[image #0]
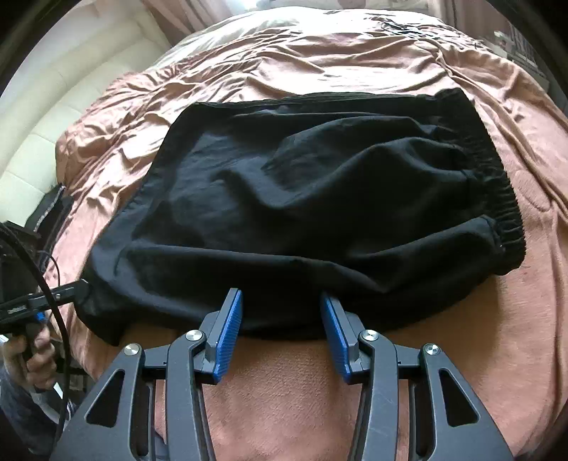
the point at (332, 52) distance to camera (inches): 11.4
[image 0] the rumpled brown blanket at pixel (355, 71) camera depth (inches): 10.1
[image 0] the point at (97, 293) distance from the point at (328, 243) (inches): 6.8
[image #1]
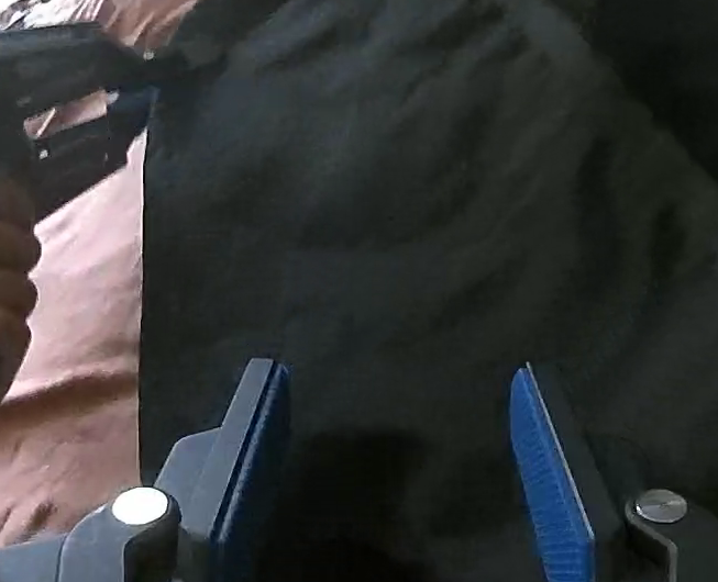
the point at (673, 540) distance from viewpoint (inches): 2.7
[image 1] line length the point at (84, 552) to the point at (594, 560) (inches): 2.2
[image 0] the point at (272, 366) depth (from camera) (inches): 4.8
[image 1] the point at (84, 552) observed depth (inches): 2.8
